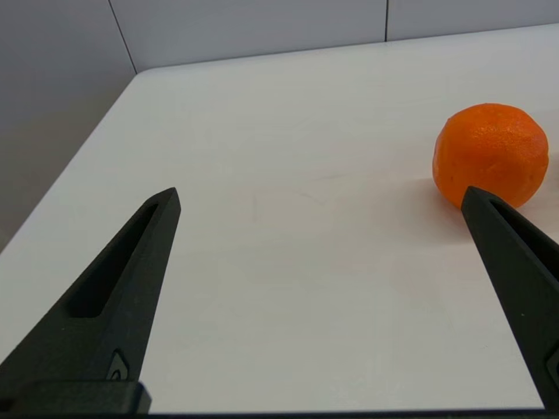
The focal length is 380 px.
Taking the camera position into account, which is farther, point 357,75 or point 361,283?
point 357,75

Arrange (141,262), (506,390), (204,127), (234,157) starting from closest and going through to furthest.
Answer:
1. (141,262)
2. (506,390)
3. (234,157)
4. (204,127)

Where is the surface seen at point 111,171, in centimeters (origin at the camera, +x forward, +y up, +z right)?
(39.0, 3.8, -17.1)

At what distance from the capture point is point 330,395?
0.628ft

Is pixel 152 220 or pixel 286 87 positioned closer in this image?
pixel 152 220

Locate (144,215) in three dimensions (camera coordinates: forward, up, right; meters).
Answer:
(0.106, -0.002, -0.037)

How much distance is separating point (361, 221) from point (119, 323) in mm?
230

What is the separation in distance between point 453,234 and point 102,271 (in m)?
0.240

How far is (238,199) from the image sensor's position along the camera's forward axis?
327mm

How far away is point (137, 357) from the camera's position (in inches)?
3.23

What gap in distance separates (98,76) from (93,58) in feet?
0.093

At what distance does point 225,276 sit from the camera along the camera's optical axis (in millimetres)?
263

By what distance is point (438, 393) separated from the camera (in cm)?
18.4

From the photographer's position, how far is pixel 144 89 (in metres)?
0.549

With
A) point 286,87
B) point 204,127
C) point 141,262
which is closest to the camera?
point 141,262

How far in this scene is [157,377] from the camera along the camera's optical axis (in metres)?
0.214

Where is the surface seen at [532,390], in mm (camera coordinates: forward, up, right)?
(178, -90, 126)

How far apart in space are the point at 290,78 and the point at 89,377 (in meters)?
0.497

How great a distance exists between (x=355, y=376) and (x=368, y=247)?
9.4cm

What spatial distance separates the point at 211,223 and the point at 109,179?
139mm

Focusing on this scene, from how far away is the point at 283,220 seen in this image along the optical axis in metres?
0.298

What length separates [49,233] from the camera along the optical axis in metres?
0.329
